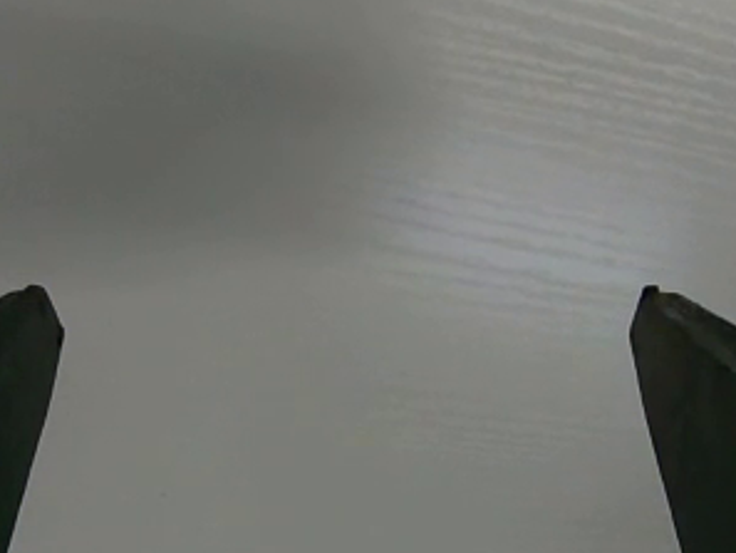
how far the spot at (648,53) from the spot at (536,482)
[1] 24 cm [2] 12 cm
[2]
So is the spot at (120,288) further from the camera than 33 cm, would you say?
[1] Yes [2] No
[2]
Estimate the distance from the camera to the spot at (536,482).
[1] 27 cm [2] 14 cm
[1]
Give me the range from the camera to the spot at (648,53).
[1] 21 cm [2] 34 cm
[1]
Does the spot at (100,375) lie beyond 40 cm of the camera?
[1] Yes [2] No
[2]
